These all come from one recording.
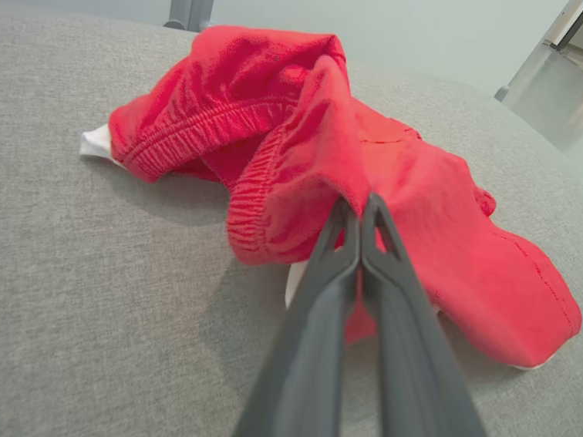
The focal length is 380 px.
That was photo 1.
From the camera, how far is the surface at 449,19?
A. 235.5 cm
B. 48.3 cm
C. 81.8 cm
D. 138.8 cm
C
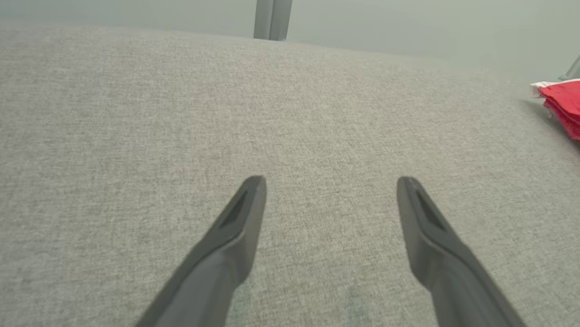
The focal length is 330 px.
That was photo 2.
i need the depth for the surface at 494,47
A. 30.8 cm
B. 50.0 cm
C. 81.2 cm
C
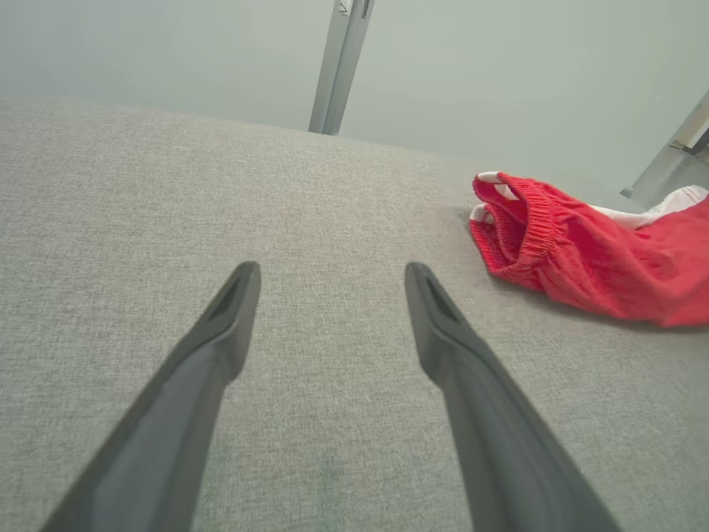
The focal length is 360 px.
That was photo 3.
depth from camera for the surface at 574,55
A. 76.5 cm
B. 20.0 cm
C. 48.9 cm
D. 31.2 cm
A
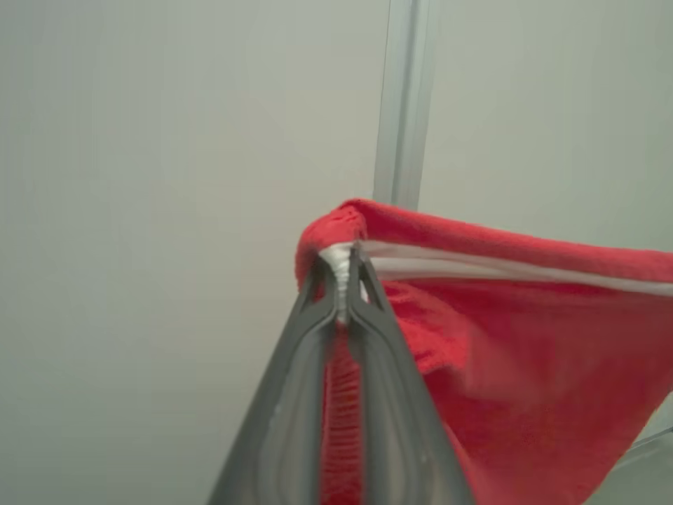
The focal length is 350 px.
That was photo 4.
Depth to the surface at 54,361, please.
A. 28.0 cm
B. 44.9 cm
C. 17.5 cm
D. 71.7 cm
A
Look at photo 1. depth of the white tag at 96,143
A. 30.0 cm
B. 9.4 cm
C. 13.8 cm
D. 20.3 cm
D
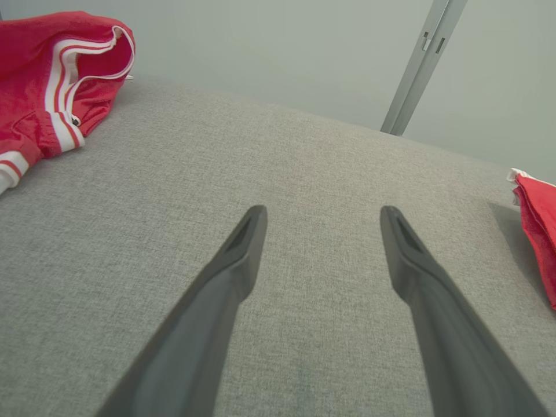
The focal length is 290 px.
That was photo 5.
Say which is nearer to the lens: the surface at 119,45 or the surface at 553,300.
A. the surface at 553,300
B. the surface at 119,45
A
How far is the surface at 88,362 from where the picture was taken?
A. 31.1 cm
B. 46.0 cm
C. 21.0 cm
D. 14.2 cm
D
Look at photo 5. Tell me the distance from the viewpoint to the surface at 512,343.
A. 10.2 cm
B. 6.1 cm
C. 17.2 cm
C
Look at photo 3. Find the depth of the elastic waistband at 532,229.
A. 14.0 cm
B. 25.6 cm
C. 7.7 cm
B
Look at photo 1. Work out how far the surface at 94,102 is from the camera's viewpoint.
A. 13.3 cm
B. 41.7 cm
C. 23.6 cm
C
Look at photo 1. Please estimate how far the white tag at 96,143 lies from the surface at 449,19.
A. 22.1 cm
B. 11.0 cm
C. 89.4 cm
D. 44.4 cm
C
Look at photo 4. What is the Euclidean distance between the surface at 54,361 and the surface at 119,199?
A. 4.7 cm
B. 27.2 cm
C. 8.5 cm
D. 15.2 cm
D
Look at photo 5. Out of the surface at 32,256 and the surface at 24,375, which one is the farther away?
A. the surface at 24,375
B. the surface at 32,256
B
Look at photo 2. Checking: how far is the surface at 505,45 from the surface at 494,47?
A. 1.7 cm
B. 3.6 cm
B
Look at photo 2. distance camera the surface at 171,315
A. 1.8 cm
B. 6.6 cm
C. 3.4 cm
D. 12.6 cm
B
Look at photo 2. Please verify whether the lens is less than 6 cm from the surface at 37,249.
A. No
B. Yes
A
